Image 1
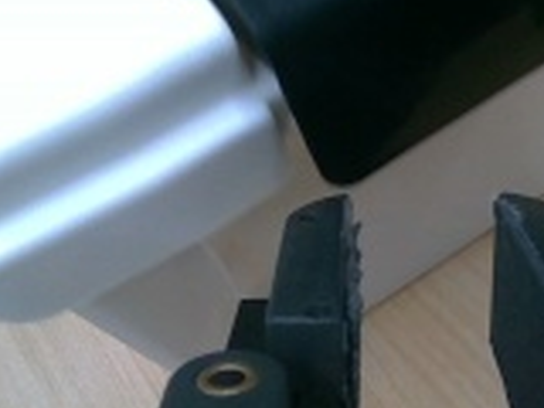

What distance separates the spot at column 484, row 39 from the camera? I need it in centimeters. 10.9 cm
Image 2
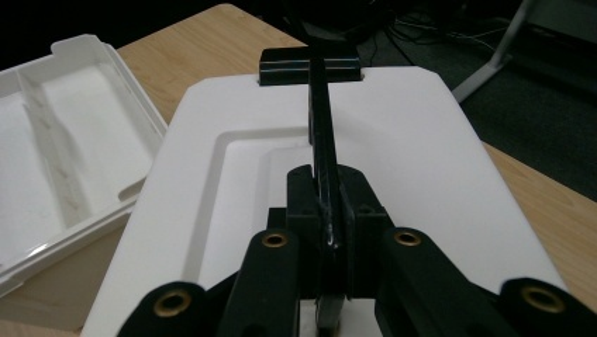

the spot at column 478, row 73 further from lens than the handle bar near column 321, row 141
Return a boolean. true
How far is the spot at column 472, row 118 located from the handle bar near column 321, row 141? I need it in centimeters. 143.5 cm
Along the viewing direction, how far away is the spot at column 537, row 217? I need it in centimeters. 32.7 cm
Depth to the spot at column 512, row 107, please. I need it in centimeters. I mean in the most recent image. 135.1 cm
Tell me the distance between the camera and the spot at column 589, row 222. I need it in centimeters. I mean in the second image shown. 32.1 cm
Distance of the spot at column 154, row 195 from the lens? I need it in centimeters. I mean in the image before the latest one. 11.0 cm
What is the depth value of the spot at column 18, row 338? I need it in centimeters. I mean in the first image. 23.8 cm
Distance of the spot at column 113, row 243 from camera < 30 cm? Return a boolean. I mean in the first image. true
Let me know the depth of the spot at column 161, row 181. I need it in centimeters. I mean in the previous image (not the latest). 10.9 cm
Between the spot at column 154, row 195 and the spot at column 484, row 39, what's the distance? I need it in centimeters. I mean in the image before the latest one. 5.4 cm
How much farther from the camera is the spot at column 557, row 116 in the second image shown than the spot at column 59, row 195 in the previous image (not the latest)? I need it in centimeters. 119.8 cm
